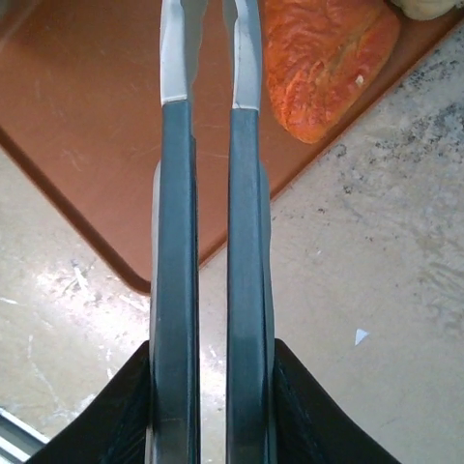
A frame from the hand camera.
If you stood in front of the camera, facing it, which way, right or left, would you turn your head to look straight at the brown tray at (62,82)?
right

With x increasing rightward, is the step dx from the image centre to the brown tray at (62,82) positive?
no

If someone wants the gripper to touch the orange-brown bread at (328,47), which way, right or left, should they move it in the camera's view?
right

